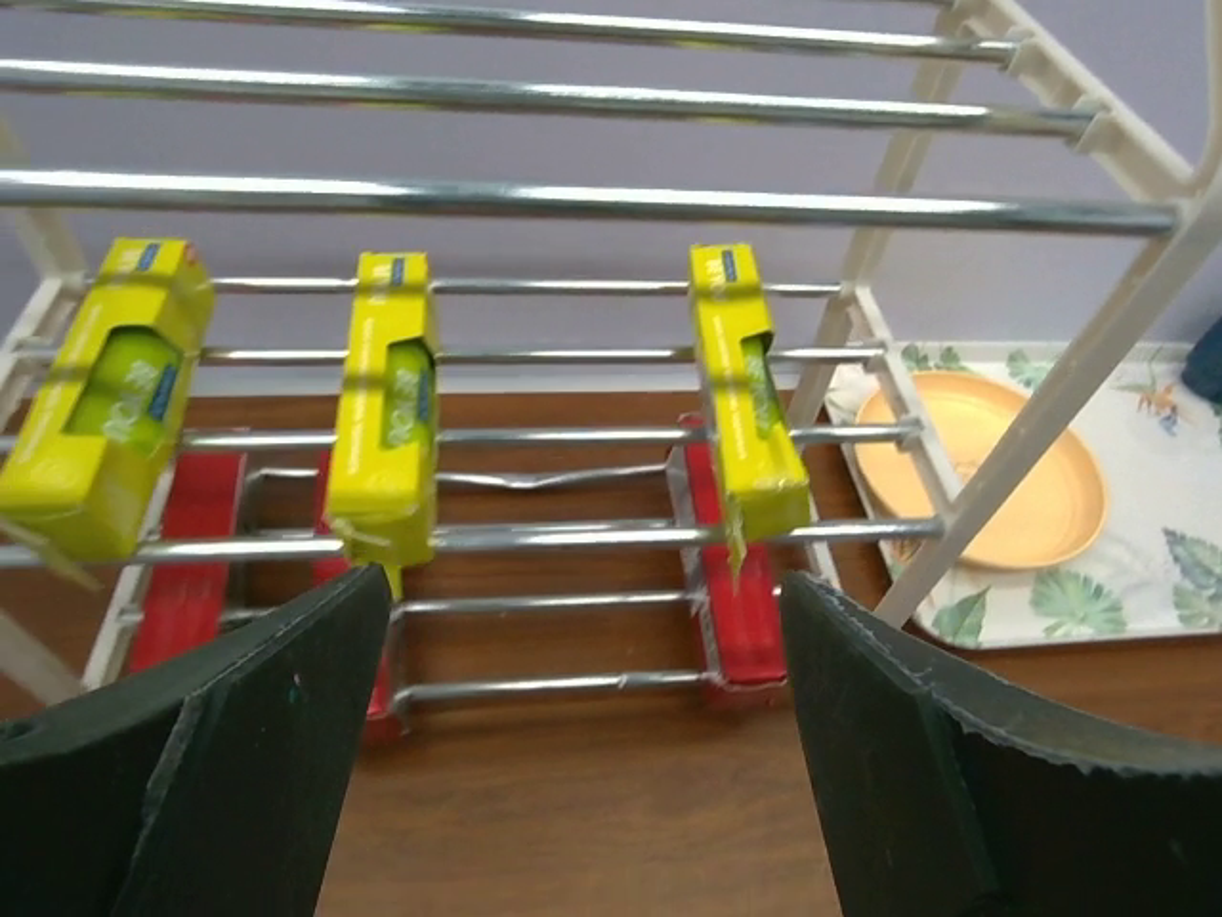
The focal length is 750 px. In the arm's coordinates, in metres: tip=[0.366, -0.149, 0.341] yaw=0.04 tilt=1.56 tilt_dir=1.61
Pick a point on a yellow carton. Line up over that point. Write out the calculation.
Yellow carton: at (384, 459)
Going straight down, the gripper lands at: (552, 914)
Error right in the picture ≈ -0.076 m
Error up in the picture ≈ 0.112 m
Picture right, in the arm's axes = (cos(yaw), sin(yaw)) = (cos(0.04), sin(0.04)) = (0.999, 0.040)
Picture up, in the arm's axes = (-sin(yaw), cos(yaw)) = (-0.040, 0.999)
Move = error right · picture right + error up · picture up = -0.076 · (0.999, 0.040) + 0.112 · (-0.040, 0.999) = (-0.080, 0.109) m
New position = tip + move = (0.366, -0.149) + (-0.080, 0.109) = (0.286, -0.040) m
Length of the move = √((-0.080)² + 0.109²) = 0.135 m
Lined up already (within 0.02 m)? 0.135 ≥ 0.02, so no
